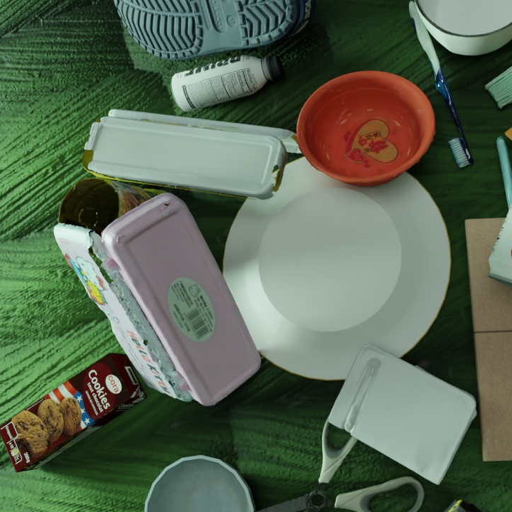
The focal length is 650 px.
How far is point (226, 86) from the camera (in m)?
0.67
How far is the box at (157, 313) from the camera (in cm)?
59.6
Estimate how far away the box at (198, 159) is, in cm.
65.6
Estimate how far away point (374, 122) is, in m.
0.60
